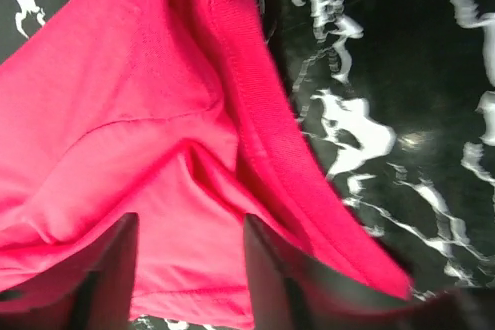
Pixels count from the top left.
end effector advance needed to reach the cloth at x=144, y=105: 5.9 cm
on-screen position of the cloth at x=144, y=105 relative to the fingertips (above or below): above
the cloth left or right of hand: left
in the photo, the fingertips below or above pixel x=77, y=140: below
